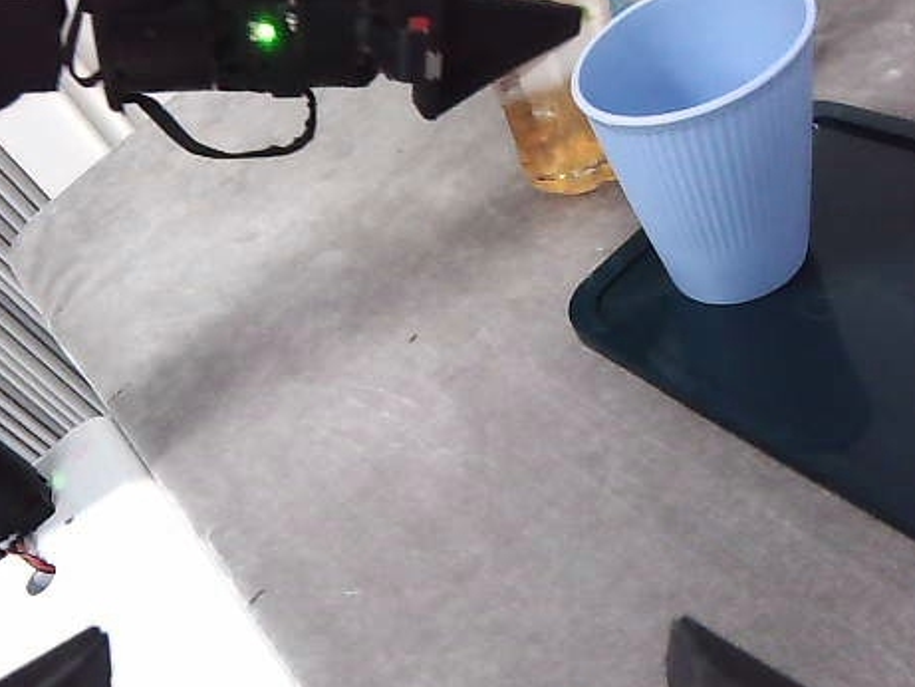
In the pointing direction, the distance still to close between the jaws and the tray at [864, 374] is 211 mm.
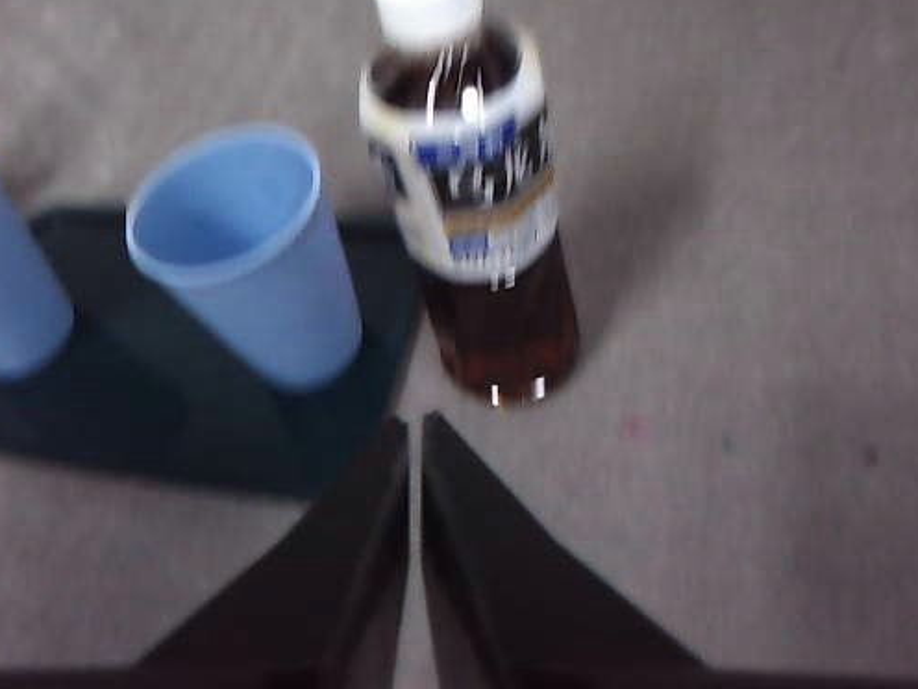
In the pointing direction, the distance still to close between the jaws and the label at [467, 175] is 148 mm.
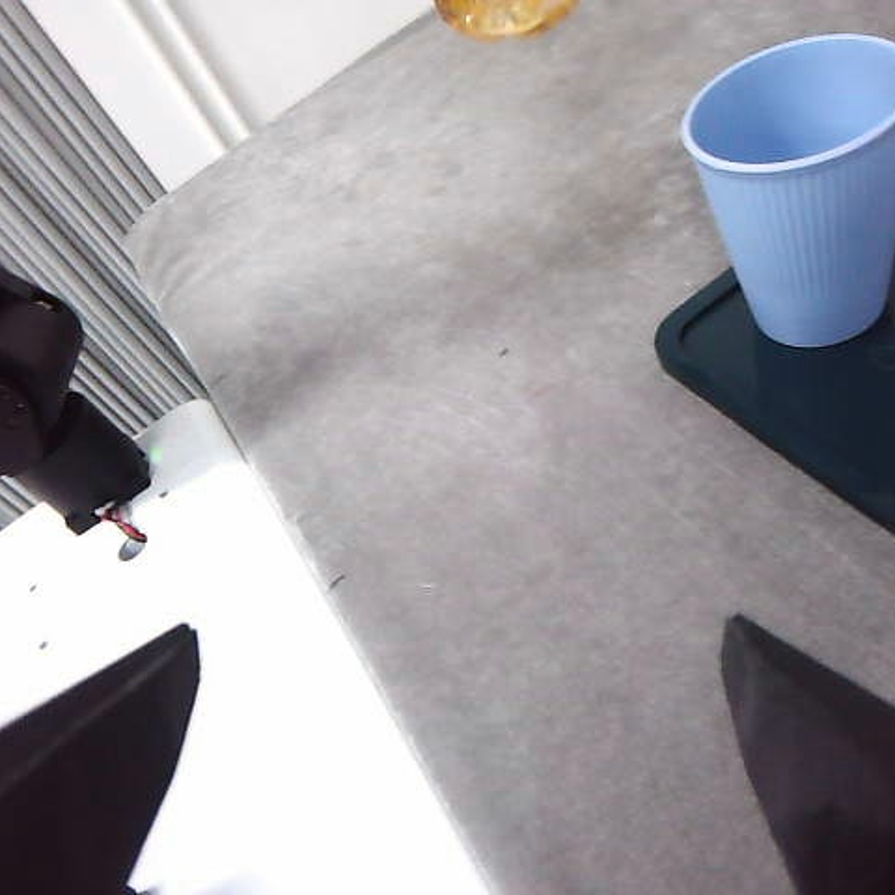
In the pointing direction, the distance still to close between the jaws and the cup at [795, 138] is 275 mm.
